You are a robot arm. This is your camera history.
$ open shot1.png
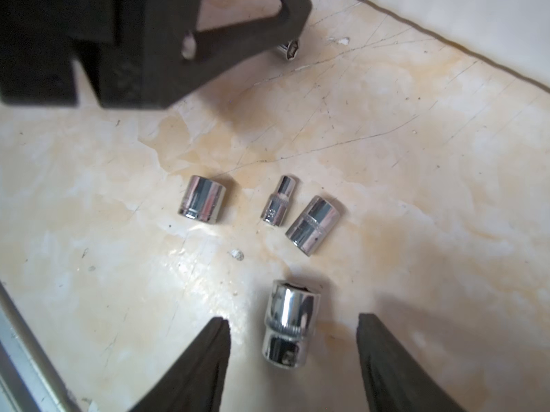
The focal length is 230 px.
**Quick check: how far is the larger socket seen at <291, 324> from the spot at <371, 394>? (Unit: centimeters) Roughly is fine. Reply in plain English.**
About 4 cm.

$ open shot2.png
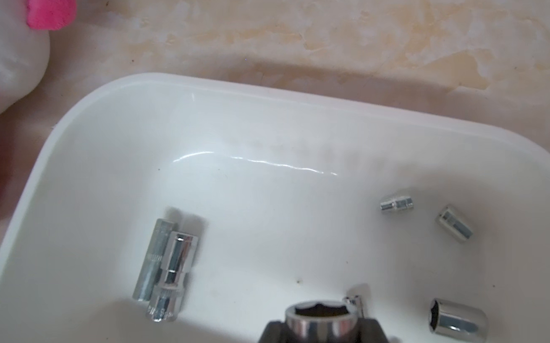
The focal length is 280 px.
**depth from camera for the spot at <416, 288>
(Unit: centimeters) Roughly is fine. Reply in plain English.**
I'd estimate 15 cm.

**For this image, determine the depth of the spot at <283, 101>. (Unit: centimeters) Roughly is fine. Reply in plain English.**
Somewhere near 14 cm.

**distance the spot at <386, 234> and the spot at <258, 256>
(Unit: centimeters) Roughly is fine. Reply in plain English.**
That's roughly 8 cm.

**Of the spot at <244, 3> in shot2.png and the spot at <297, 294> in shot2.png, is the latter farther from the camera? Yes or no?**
no

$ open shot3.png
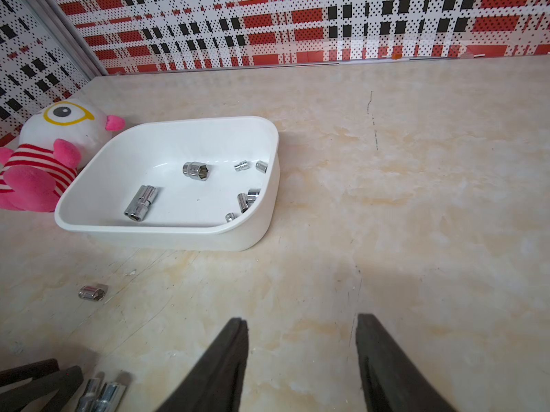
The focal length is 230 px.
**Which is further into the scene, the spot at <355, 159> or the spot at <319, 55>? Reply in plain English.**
The spot at <319, 55> is the farther one.

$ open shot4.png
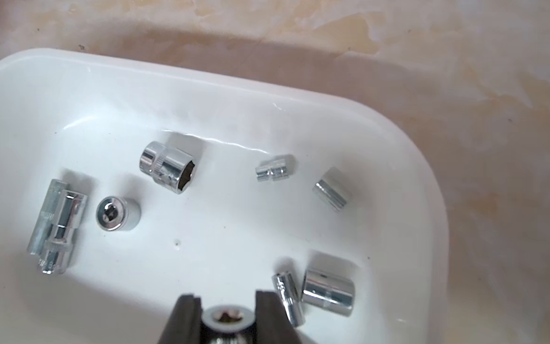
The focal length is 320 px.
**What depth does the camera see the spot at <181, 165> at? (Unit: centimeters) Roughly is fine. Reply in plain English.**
19 cm or so.

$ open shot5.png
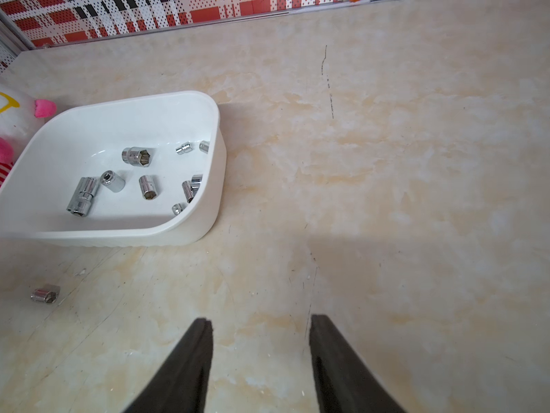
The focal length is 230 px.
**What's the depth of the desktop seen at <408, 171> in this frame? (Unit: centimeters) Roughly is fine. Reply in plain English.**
I'd say 26 cm.

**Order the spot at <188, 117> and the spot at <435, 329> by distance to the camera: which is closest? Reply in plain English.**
That's the spot at <435, 329>.

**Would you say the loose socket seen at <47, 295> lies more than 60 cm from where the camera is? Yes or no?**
no

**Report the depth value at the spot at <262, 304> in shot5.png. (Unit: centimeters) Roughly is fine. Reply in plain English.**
22 cm or so.

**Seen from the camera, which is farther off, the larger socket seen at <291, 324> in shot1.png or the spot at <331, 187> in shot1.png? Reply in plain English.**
I'd go with the spot at <331, 187> in shot1.png.

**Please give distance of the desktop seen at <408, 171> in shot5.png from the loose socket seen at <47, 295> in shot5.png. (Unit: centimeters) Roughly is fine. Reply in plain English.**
That's roughly 41 cm.

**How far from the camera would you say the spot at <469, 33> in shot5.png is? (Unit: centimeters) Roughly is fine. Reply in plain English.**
34 cm.

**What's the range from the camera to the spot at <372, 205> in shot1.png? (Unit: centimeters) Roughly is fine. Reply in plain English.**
Roughly 12 cm from the viewpoint.

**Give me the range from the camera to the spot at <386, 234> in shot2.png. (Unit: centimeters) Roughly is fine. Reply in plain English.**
The depth is 16 cm.

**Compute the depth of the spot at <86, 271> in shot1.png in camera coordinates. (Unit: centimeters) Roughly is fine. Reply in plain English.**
The camera is 14 cm from the spot at <86, 271> in shot1.png.

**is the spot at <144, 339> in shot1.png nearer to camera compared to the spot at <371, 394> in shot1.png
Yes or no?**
no

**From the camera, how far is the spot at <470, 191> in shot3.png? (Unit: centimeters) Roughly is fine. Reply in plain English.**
I'd estimate 25 cm.

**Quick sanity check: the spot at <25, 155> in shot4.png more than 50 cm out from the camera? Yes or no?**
no

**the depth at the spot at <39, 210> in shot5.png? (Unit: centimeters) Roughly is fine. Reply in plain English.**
It's roughly 26 cm from the lens.

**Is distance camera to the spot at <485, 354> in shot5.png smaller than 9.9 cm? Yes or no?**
no

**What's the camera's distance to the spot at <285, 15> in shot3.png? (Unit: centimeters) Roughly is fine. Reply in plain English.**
Around 51 cm.

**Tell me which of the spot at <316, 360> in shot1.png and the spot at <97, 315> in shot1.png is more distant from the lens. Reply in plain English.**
Looks like the spot at <97, 315> in shot1.png.

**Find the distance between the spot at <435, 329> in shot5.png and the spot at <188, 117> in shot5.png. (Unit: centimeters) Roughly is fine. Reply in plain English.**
Approximately 32 cm.

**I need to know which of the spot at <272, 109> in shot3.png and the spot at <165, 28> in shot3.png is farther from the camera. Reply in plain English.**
The spot at <165, 28> in shot3.png is deeper.

